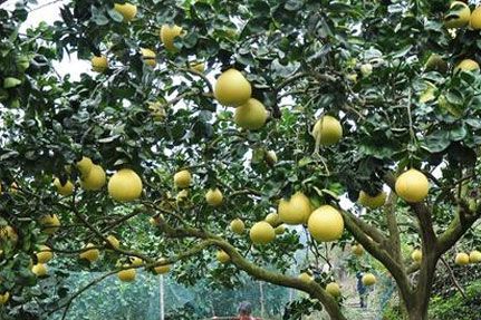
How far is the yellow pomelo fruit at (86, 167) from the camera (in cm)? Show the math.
Endpoints: (90, 158), (80, 173)
Actual size ≈ 7.6 cm
Size in pixels = sqrt((90 - 80)^2 + (173 - 158)^2) = 18 px
Focal length ≈ 640 px
Depth = focal length * actual size / size in pixels = 640 * 7.6 / 18 = 270.2 cm
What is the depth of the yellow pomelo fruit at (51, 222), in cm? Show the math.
Endpoints: (51, 214), (51, 233)
Actual size ≈ 9.8 cm
Size in pixels = 233 - 214 = 19 px
Depth = focal length * actual size / size in pixels = 640 * 9.8 / 19 = 330.1 cm
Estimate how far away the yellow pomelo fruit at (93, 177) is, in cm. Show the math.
Endpoints: (93, 164), (93, 190)
Actual size ≈ 11.2 cm
Size in pixels = 190 - 164 = 26 px
Depth = focal length * actual size / size in pixels = 640 * 11.2 / 26 = 275.7 cm
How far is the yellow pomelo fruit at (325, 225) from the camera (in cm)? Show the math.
Endpoints: (307, 224), (344, 224)
Actual size ≈ 12.0 cm
Size in pixels = 344 - 307 = 37 px
Depth = focal length * actual size / size in pixels = 640 * 12.0 / 37 = 207.6 cm
